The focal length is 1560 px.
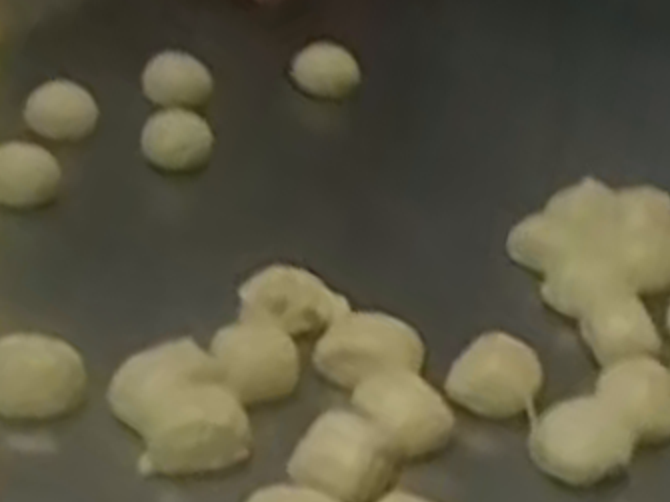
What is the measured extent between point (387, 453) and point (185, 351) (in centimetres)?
14.2

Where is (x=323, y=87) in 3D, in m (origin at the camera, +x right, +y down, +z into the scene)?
(-0.011, -0.157, 1.498)

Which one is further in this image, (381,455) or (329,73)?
(329,73)

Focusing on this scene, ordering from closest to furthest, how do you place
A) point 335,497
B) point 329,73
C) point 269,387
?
1. point 335,497
2. point 269,387
3. point 329,73

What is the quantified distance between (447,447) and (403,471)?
4.4 cm

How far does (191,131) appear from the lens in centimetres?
129.2

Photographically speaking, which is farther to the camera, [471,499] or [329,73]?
[329,73]

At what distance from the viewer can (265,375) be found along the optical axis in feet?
3.118

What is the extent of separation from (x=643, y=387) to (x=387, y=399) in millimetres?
158

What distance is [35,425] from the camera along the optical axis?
3.137 feet

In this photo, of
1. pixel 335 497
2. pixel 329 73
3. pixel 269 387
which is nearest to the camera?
pixel 335 497

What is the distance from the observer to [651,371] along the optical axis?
0.961 m

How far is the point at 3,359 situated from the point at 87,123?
0.414 meters

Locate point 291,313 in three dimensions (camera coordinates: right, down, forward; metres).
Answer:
(-0.029, 0.042, 1.051)

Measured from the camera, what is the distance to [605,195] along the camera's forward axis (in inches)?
47.43

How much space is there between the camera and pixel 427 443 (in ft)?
3.070

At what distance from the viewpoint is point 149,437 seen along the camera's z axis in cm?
91.5

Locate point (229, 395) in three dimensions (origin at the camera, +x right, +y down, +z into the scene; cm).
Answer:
(-6.2, 8.5, 92.6)

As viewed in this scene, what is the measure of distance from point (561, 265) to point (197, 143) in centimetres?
33.4

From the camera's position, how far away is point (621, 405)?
91.9 cm

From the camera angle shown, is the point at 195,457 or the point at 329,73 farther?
the point at 329,73

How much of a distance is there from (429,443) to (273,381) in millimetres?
103

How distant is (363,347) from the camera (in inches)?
39.28
